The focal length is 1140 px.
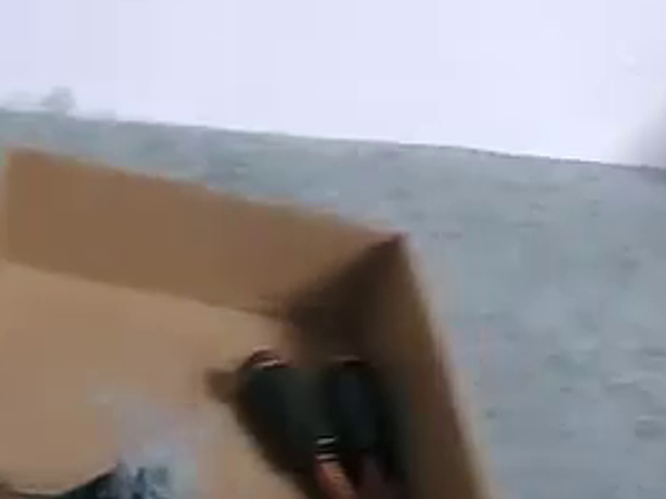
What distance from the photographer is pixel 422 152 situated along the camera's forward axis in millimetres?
614

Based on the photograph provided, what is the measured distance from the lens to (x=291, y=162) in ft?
1.851

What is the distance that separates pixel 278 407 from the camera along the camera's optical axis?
15.61 inches

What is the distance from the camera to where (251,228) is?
16.93 inches

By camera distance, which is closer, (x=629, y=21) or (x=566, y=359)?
(x=566, y=359)

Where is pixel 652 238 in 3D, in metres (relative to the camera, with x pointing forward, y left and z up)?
(0.609, -0.161, 0.005)

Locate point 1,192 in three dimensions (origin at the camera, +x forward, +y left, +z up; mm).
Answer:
(408, 121, 21)

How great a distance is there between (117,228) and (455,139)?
26.9 cm

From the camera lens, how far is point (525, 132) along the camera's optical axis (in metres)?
0.654

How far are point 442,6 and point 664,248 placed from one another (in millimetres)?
166

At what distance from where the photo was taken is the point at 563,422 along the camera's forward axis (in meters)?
0.458

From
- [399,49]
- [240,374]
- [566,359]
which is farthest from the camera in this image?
[399,49]

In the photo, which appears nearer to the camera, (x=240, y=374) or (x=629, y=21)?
(x=240, y=374)

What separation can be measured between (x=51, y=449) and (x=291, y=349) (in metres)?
0.115

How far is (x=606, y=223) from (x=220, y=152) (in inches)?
8.01

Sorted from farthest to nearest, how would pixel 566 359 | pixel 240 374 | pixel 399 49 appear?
pixel 399 49 → pixel 566 359 → pixel 240 374

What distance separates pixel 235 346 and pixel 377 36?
22.4cm

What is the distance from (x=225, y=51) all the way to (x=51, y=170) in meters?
0.186

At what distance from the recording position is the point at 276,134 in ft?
1.930

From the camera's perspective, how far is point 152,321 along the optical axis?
1.423 feet

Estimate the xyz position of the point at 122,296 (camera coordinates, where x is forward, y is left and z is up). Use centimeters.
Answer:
(44.0, 8.2, -1.8)

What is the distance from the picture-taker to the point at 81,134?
0.544 meters
